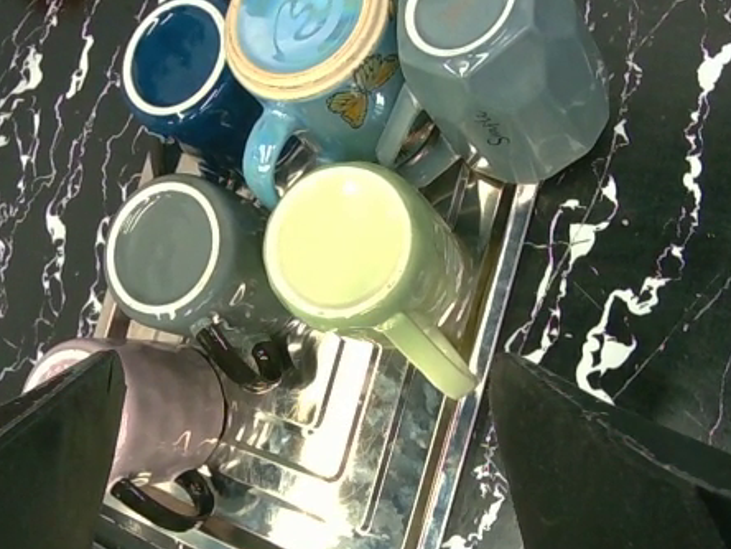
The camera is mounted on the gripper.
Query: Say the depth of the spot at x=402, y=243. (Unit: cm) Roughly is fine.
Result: 29 centimeters
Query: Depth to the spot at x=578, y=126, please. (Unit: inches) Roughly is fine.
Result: 12 inches
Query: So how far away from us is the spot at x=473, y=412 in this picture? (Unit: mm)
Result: 348 millimeters
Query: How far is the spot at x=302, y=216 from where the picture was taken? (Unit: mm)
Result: 305 millimeters
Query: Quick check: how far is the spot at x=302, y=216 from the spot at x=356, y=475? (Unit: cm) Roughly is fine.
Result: 16 centimeters
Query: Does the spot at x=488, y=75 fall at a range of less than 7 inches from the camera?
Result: No
